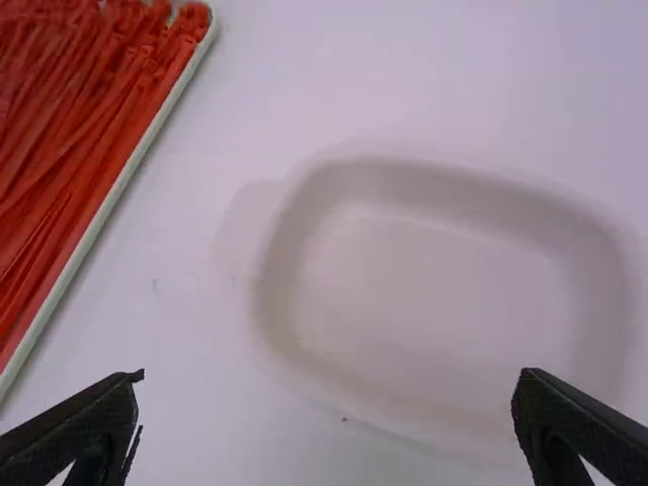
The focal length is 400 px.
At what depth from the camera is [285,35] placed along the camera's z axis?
33.5cm

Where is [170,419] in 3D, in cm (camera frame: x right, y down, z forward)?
(-8.7, 9.6, 22.1)

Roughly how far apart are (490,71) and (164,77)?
251 millimetres

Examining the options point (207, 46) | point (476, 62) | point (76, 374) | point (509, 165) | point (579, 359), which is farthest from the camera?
point (207, 46)

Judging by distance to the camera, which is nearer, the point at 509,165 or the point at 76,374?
the point at 76,374

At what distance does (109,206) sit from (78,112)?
8.7 cm

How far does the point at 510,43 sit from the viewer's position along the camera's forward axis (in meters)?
0.31

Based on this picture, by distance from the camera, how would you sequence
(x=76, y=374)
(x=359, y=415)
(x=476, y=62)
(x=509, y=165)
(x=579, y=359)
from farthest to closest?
(x=476, y=62), (x=509, y=165), (x=76, y=374), (x=579, y=359), (x=359, y=415)

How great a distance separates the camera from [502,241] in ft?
0.79

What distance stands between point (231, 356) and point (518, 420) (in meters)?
0.17

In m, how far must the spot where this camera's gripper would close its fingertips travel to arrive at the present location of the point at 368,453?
0.14

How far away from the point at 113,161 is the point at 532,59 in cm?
32.1

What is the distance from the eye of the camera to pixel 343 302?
0.24m

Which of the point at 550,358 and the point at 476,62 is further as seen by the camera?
the point at 476,62

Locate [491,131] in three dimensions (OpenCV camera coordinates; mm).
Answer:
(118, -83, 280)

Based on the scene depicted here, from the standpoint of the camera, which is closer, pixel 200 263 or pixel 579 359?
pixel 579 359

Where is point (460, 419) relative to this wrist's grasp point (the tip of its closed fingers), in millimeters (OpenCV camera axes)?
(69, 54, 108)

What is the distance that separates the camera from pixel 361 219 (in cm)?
25.7

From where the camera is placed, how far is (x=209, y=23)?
13.16 inches

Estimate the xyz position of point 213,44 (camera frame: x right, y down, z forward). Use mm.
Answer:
(-96, -175, 338)

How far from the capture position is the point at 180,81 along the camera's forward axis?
30.6 cm

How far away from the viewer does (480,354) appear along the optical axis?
21.8 cm

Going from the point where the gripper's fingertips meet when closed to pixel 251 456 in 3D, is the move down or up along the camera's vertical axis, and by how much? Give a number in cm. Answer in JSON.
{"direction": "down", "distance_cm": 7.6}

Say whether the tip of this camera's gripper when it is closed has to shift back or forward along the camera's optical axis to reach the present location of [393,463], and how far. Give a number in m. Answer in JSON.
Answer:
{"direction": "forward", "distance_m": 0.109}

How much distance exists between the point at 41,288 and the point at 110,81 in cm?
16.7

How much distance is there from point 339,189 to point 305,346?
0.318 ft

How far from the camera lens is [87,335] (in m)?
0.24
